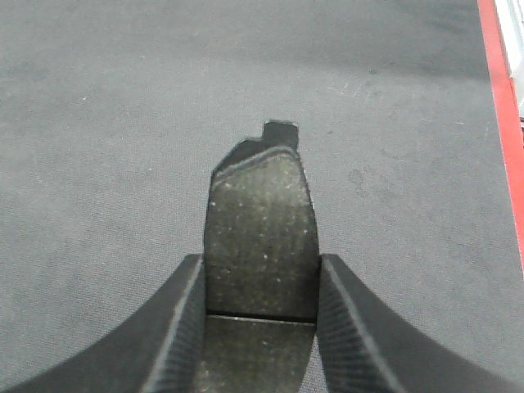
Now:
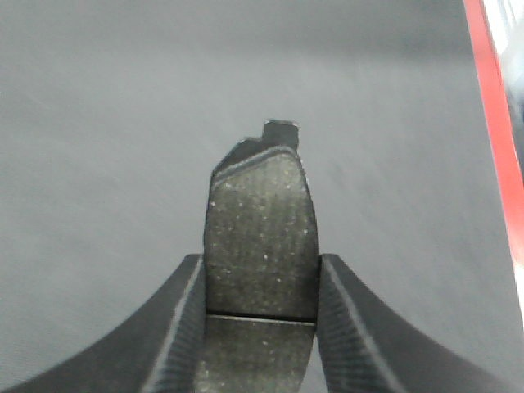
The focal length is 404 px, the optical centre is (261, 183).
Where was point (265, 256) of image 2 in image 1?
on the gripper
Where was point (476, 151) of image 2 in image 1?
[489, 162]
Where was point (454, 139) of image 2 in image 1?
[469, 150]
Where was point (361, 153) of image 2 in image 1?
[378, 159]
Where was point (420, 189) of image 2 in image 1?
[434, 195]
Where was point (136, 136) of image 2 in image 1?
[165, 134]
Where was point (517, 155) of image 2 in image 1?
out of view
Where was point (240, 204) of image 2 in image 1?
moved
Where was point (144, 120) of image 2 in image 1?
[174, 121]
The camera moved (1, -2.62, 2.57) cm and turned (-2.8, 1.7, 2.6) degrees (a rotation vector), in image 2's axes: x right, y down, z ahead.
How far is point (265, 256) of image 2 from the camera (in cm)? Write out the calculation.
Match in image 1: it moves with the camera, so can't triangulate
Estimated depth ≈ 9.3 cm
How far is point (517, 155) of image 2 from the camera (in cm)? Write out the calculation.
Match in image 1: out of view, so can't triangulate
Estimated depth ≈ 50.5 cm
